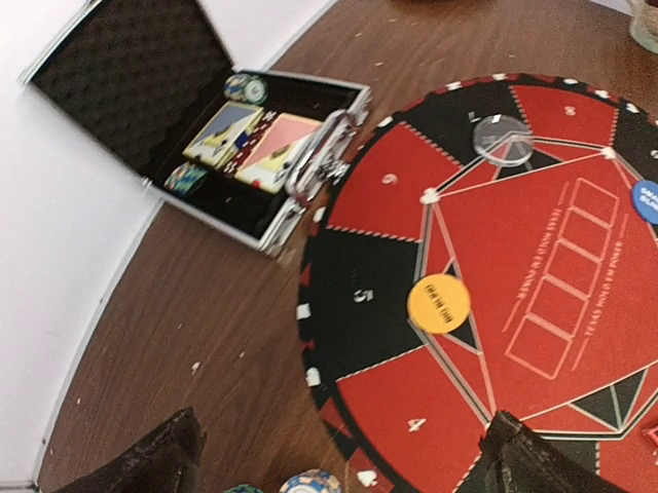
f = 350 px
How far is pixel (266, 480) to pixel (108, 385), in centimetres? 22.9 cm
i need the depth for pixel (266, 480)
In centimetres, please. 25.3 cm
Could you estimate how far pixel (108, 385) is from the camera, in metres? 0.331 m
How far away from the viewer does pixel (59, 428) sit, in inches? 13.0 in
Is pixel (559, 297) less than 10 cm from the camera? no
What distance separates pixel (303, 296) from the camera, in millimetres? 304 mm
